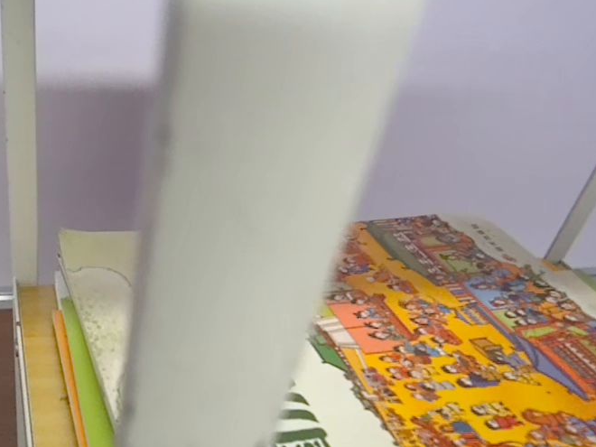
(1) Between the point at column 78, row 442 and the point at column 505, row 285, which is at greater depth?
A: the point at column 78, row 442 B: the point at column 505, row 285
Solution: B
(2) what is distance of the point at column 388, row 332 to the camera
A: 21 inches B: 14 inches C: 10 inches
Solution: C
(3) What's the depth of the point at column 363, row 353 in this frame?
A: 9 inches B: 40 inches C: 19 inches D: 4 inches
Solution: A
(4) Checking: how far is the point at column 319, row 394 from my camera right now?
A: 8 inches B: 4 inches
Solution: A
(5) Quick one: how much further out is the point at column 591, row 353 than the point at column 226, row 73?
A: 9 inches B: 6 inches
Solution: A
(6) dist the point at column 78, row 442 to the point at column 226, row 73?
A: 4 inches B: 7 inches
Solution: B
